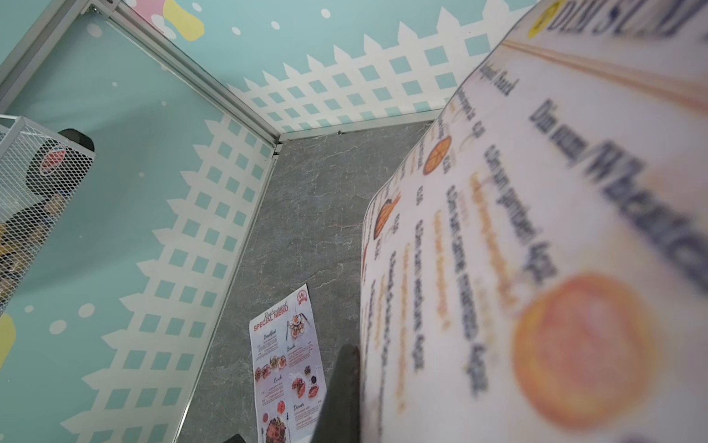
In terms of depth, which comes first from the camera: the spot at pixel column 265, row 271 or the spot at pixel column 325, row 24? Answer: the spot at pixel column 325, row 24
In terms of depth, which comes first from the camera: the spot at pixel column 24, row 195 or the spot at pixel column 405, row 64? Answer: the spot at pixel column 24, row 195
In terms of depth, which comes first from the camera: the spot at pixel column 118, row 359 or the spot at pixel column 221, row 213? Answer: the spot at pixel column 118, row 359
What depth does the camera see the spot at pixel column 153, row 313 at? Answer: 0.617 metres
